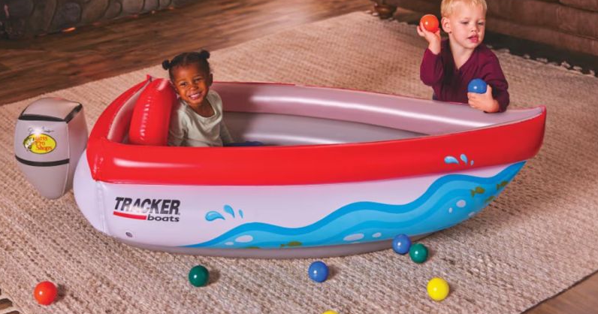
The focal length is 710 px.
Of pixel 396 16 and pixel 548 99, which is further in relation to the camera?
pixel 396 16

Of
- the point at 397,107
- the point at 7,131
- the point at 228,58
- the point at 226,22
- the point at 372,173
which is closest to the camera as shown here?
the point at 372,173

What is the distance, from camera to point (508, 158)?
181cm

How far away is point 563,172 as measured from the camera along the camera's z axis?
2.36 meters

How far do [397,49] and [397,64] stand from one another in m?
0.21

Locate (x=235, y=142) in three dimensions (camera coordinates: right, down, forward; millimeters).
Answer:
(-203, -47, 2254)

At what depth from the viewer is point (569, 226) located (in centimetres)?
206

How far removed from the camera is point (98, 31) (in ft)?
12.7

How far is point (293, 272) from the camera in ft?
6.12

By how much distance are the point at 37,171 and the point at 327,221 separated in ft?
2.69

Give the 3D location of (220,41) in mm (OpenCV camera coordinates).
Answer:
(-413, -606, 3701)

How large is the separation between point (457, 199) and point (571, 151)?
35.3 inches

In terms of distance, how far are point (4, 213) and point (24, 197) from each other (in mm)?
103

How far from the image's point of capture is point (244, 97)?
223 centimetres

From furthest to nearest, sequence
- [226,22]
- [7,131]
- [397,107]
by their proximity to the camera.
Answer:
[226,22], [7,131], [397,107]

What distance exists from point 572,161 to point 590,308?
801mm

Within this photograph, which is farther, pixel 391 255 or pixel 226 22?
pixel 226 22

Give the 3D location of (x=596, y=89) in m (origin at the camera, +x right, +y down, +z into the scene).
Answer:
(1.28, -0.29, 3.04)

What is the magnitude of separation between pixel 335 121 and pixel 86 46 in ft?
6.24

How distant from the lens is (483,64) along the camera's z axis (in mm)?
2101

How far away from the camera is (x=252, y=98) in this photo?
223 cm

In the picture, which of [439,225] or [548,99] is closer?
[439,225]

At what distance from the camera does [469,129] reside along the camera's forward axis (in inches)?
76.5
